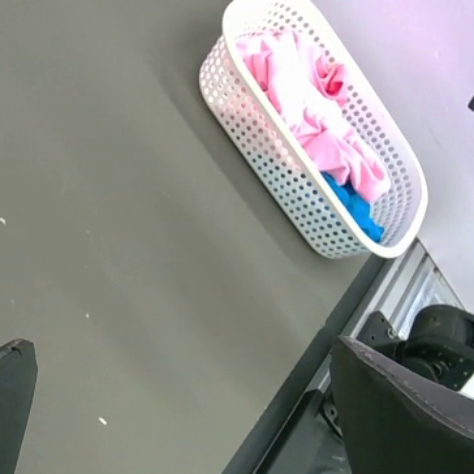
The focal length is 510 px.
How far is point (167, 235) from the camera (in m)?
0.53
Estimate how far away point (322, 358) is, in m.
0.61
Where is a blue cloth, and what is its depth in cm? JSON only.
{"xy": [354, 202], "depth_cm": 63.2}
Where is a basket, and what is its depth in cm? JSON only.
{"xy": [241, 107], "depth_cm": 57.7}
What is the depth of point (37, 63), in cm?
49.3
